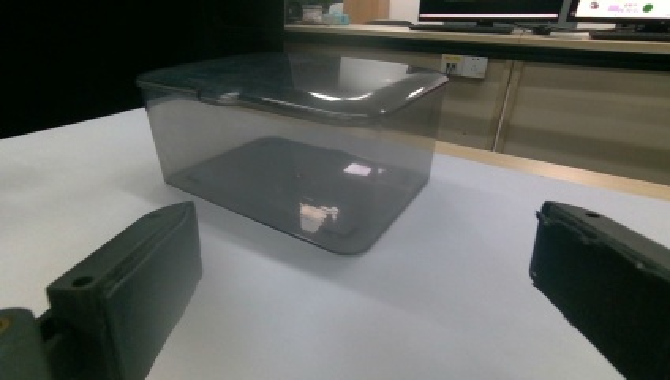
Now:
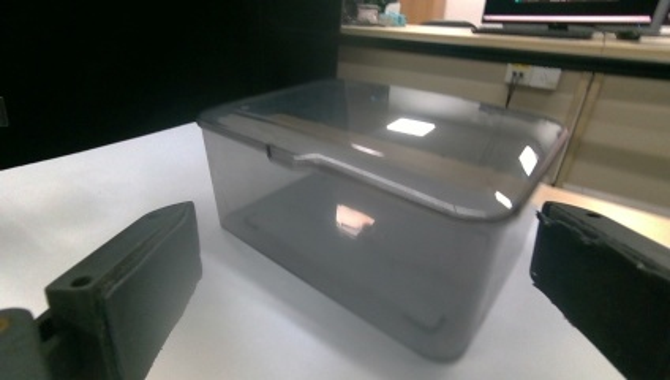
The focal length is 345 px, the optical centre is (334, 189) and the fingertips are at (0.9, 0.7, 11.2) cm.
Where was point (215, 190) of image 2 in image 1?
[159, 148]
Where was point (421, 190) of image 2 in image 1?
[319, 107]
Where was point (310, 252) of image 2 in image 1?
[245, 189]
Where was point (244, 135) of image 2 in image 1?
[176, 85]
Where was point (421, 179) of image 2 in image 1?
[322, 101]
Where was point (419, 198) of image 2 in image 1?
[315, 111]
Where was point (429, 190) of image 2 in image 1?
[325, 106]
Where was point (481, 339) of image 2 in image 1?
[386, 240]
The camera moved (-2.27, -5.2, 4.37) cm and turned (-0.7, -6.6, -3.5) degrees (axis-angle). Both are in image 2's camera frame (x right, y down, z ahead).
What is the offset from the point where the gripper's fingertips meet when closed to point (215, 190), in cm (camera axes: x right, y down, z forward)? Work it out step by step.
In image 1: (159, 148)
Lens distortion: small
Corrected for the turn = (159, 148) rotated by (0.7, 6.6, 3.5) degrees = (209, 137)
Disparity in y = 137 - 190 = -53 px
Pixels from centre = 137 - 189 = -52 px
Depth = (focal length × move down - pixels from centre × move ahead) / disparity = (345 × (-5.2) - (-52) × 4.37) / (-53) = (-1794 - (-227.24)) / (-53) = -1566.76 / (-53) = 29.6 cm
Right of the camera = (x - centre x) × depth / focal length = (215 - 334) × 29.6 / 345 = -10.2 cm
Down from the camera = (y - centre y) × depth / focal length = (190 - 189) × 29.6 / 345 = 0.1 cm
Offset = (right, down, depth) - fingertips = (-10.2, 0.1, 29.6) - (0.9, 0.7, 11.2) = (-11.1, -0.6, 18.4) cm
Between the fingers? no
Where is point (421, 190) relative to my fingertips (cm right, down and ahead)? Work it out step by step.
In image 1: (319, 107)
Lens distortion: small
Corrected for the turn = (319, 107) rotated by (0.7, 6.6, 3.5) degrees = (364, 103)
Disparity in y = 103 - 190 = -87 px
Pixels from centre = 103 - 189 = -86 px
Depth = (focal length × move down - pixels from centre × move ahead) / disparity = (345 × (-5.2) - (-86) × 4.37) / (-87) = (-1794 - (-375.82)) / (-87) = -1418.18 / (-87) = 16.3 cm
Right of the camera = (x - centre x) × depth / focal length = (421 - 334) × 16.3 / 345 = 4.1 cm
Down from the camera = (y - centre y) × depth / focal length = (190 - 189) × 16.3 / 345 = 0.0 cm
Offset = (right, down, depth) - fingertips = (4.1, 0.0, 16.3) - (0.9, 0.7, 11.2) = (3.2, -0.7, 5.1) cm
Between the fingers? no
